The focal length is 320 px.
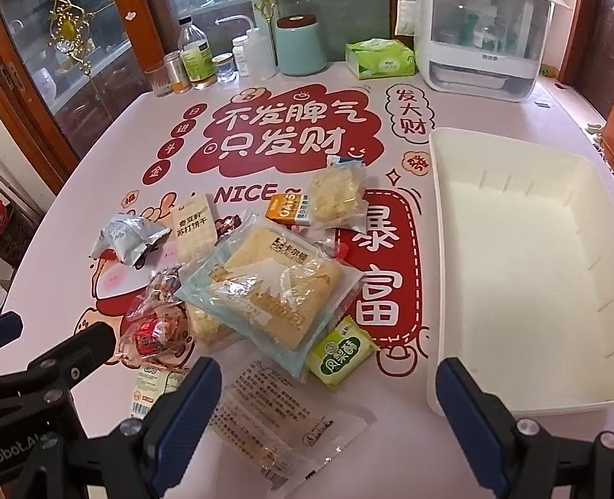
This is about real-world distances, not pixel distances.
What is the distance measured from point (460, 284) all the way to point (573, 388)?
17.0cm

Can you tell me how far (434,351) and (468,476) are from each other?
4.88 inches

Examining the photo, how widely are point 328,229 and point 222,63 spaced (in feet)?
1.781

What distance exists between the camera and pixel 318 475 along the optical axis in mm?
221

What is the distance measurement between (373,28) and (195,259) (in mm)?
662

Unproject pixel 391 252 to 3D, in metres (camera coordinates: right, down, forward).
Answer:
(0.092, 0.003, 0.339)

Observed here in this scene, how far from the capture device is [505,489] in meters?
0.051

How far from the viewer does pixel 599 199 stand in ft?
0.869

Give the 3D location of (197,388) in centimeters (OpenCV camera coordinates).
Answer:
(-3.7, 4.5, 9.3)

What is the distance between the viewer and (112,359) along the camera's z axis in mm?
309

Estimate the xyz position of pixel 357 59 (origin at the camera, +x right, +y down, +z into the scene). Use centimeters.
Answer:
(9.4, -38.1, 55.2)

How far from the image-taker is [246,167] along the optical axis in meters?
0.460

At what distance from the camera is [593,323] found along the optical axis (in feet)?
0.794

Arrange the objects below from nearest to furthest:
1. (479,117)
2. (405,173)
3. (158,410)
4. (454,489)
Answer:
1. (158,410)
2. (454,489)
3. (405,173)
4. (479,117)

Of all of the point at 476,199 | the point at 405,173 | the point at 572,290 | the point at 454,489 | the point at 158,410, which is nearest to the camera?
the point at 158,410

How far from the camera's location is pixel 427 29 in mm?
440

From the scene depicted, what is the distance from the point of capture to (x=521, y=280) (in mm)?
292

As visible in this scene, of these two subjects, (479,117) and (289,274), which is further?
(479,117)

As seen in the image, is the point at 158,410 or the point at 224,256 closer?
the point at 158,410

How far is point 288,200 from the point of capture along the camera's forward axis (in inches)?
14.99

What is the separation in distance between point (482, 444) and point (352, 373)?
21.2 cm

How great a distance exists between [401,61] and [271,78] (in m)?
0.283
